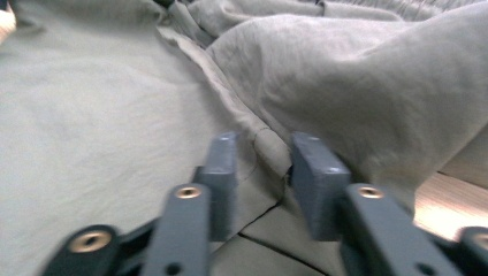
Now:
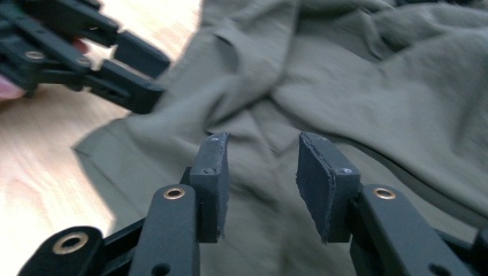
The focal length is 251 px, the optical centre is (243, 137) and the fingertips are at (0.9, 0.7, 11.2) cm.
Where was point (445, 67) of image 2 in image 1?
[238, 57]
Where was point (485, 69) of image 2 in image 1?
[258, 58]
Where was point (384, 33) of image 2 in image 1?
[200, 24]
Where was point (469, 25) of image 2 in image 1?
[267, 13]
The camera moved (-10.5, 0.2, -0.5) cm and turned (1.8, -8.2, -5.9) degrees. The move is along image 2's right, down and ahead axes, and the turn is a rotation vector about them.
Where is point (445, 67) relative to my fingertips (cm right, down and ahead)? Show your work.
Match in image 1: (238, 57)
Lens distortion: small
Without the rotation = (238, 57) rotated by (-1.8, 8.2, 5.9) degrees = (282, 67)
Disparity in x = 282 - 445 = -163 px
Pixels from centre = 282 - 243 = 39 px
Depth = (focal length × move right - pixels from centre × move ahead) / disparity = (251 × (-10.5) - 39 × (-0.5)) / (-163) = (-2635.5 - (-19.5)) / (-163) = -2616 / (-163) = 16.0 cm
Right of the camera ≈ 13.0 cm
Down from the camera ≈ -4.6 cm
Offset = (right, down, depth) - fingertips = (13.0, -4.6, 16.0) - (0.9, 0.7, 11.2) = (12.1, -5.3, 4.8) cm
Between the fingers? no
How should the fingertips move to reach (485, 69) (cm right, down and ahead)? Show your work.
Match in image 1: (258, 58)
Lens distortion: small
Without the rotation = (258, 58) rotated by (-1.8, 8.2, 5.9) degrees = (302, 69)
Disparity in x = 302 - 485 = -183 px
Pixels from centre = 302 - 243 = 59 px
Depth = (focal length × move right - pixels from centre × move ahead) / disparity = (251 × (-10.5) - 59 × (-0.5)) / (-183) = (-2635.5 - (-29.5)) / (-183) = -2606 / (-183) = 14.2 cm
Right of the camera = (x - centre x) × depth / focal length = (485 - 243) × 14.2 / 251 = 13.7 cm
Down from the camera = (y - centre y) × depth / focal length = (69 - 137) × 14.2 / 251 = -3.8 cm
Offset = (right, down, depth) - fingertips = (13.7, -3.8, 14.2) - (0.9, 0.7, 11.2) = (12.8, -4.5, 3.0) cm
Between the fingers? no
